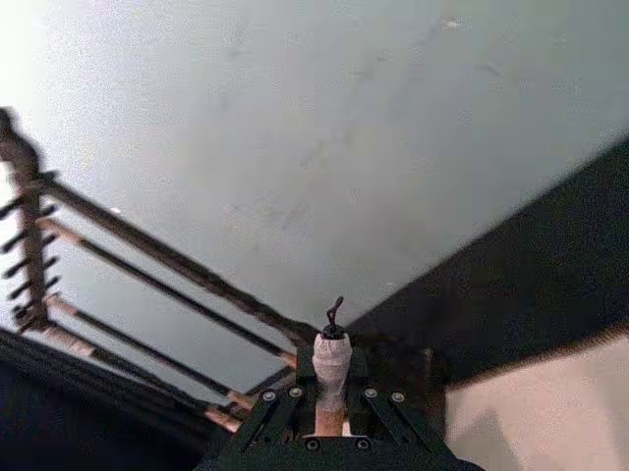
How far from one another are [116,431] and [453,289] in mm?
988

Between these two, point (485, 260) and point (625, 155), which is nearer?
point (625, 155)

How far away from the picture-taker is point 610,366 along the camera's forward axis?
205 millimetres

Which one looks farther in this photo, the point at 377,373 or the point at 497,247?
the point at 497,247

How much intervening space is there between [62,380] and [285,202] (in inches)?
35.44

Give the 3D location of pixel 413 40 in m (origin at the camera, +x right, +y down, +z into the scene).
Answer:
(0.074, -0.144, 0.283)

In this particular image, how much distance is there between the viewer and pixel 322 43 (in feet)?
0.989

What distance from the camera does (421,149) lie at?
343 mm

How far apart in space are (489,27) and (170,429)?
1.102 meters

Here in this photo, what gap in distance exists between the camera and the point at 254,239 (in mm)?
491

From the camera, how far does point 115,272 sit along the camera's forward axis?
2.119 ft

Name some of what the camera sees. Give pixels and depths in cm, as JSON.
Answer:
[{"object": "white end cap", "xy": [330, 362], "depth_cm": 13.9}]

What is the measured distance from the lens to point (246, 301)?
25.9 cm

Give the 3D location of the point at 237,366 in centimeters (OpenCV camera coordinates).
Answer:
(-15.3, 26.7, 78.6)

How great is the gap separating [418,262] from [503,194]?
0.125 meters

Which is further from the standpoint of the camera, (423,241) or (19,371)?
(19,371)

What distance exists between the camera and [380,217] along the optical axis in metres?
0.410

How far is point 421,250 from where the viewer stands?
0.428 metres
